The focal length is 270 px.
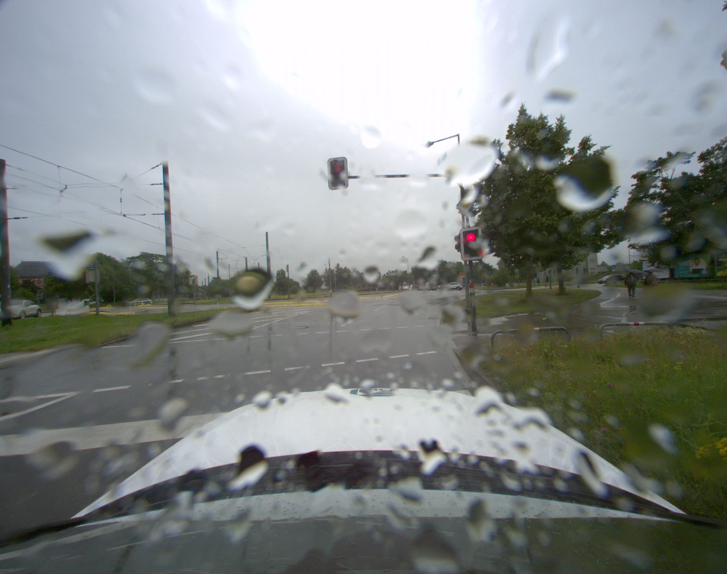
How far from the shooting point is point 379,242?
45.5m

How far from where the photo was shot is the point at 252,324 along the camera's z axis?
1123 cm

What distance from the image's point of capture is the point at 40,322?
1639cm

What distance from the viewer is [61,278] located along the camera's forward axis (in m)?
51.7

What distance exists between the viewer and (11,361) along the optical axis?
19.8 feet

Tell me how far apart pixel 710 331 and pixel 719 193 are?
43.1 metres

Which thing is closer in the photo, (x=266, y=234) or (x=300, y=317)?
(x=300, y=317)

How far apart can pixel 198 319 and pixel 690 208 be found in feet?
165

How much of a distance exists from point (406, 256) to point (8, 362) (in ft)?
138

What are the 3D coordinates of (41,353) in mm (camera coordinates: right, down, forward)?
(-8518, 1751, 7078)

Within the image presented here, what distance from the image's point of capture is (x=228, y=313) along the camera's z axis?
14.6 metres

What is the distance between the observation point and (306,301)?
26569 millimetres

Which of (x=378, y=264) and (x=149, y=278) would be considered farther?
(x=149, y=278)

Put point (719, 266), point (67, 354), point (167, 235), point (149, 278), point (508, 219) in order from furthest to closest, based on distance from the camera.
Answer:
point (149, 278), point (719, 266), point (508, 219), point (167, 235), point (67, 354)

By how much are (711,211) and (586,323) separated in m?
39.8

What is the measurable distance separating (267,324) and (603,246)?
24093 millimetres

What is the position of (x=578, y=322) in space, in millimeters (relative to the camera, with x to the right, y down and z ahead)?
(6576, 1161, 8535)

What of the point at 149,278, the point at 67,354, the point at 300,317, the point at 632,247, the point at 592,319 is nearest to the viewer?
the point at 67,354

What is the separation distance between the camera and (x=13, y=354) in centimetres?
722

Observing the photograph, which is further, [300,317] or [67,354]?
[300,317]

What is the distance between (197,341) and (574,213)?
18.7m

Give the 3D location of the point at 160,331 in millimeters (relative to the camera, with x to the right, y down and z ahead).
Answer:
(-7386, 1637, 9657)

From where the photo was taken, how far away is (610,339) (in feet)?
16.2
